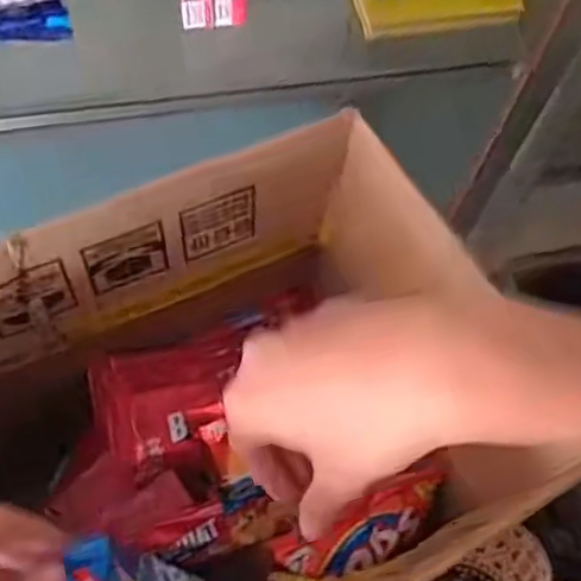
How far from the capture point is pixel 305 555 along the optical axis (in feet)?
1.453

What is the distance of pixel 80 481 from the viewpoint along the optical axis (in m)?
0.504

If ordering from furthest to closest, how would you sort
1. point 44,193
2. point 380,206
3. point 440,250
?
1. point 44,193
2. point 380,206
3. point 440,250

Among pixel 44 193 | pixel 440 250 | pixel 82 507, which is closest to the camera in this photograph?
pixel 440 250

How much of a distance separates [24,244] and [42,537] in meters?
0.144

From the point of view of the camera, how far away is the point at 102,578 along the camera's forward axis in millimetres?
367

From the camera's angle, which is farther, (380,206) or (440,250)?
(380,206)

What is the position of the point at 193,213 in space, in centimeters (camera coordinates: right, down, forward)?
(-5.6, -4.4, 39.5)

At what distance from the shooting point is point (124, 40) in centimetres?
78.5

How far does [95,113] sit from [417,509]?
0.562 meters

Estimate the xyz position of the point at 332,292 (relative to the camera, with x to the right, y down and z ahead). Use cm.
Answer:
(3.0, 0.2, 50.5)

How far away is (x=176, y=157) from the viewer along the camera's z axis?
83.3cm

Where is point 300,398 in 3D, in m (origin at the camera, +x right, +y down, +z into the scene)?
(0.003, 0.041, 0.263)

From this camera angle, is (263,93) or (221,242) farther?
(263,93)

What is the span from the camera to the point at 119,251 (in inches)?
15.22

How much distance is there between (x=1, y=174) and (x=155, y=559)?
1.557 ft

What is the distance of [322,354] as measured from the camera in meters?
0.260

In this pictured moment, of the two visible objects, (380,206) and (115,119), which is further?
(115,119)

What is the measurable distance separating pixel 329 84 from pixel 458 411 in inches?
25.56

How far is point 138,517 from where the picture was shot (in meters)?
0.469

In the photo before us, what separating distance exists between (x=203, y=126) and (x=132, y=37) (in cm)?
12.4

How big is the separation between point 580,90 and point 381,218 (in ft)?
1.303

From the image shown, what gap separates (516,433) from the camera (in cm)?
21.8
